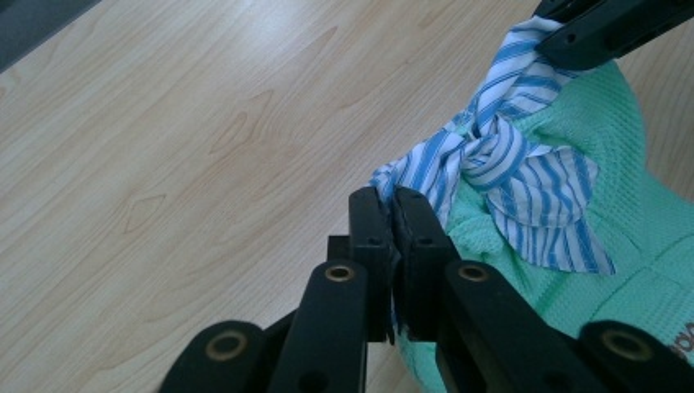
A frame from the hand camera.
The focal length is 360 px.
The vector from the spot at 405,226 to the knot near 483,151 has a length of 0.040 meters.
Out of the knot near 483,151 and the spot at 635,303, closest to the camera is the knot near 483,151.
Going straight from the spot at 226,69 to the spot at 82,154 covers 0.112 meters.
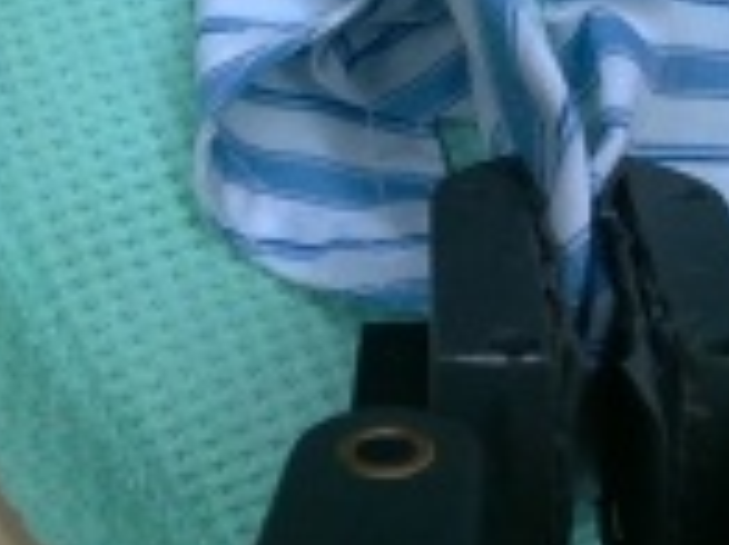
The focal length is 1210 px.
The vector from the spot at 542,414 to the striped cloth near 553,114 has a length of 0.027 meters.
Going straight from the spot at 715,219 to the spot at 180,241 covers 0.042 meters.
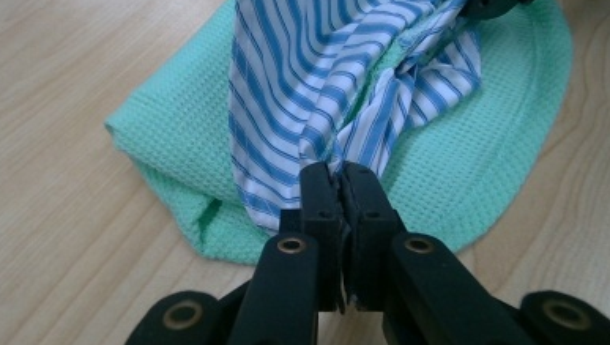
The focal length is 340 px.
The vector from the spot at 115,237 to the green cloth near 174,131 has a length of 0.048 meters.
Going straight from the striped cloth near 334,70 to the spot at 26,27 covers 0.185 meters.
